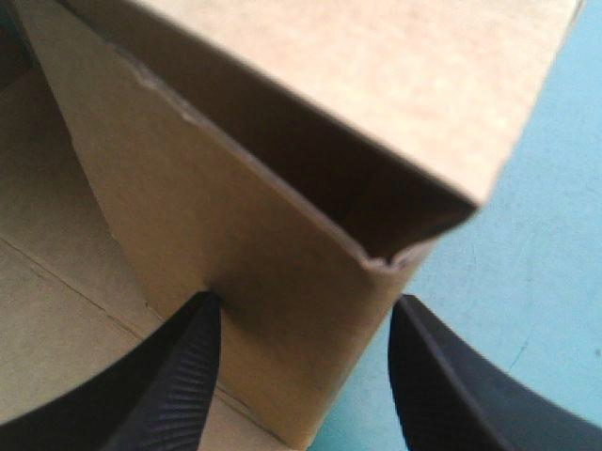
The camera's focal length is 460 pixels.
Prompt: Pixel (453, 397) — depth?
a: 5 cm
b: 8 cm
Response: b

Prompt: For this photo, is pixel (326, 376) or pixel (372, 430) closer to the camera?
a: pixel (326, 376)
b: pixel (372, 430)
Response: a

Prompt: Estimate, in the real 3D scene, the distance from pixel (219, 377) to pixel (372, 430).
a: 5 cm
b: 7 cm
Response: b

Prompt: What is the direct line distance between pixel (143, 433) and pixel (326, 376)?
a: 2 cm
b: 3 cm
c: 4 cm
d: 6 cm
Response: d

Prompt: Work out how far pixel (143, 433) is from the camera's viewpoint.
a: 2 cm
b: 11 cm
c: 7 cm
d: 4 cm
Response: c

Prompt: Estimate the camera's range to pixel (598, 396).
a: 35 cm
b: 23 cm
Response: b

Prompt: Between pixel (219, 377) and pixel (211, 380), which is further from where the shot was taken?
a: pixel (219, 377)
b: pixel (211, 380)
Response: a

